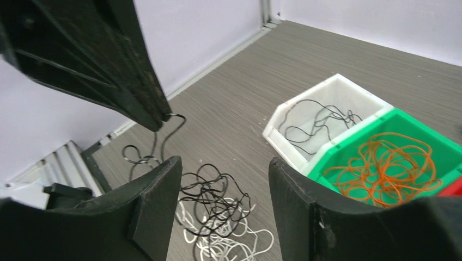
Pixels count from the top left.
Question: Identify the direction, left or right, in which the green plastic bin at (396,122) must move to be horizontally centred in the picture.
Answer: Left

Question: Which lateral direction should the white plastic bin at (337,92) be displaced in so that it is horizontally centred in the frame, the camera remaining stationary?
Answer: Left

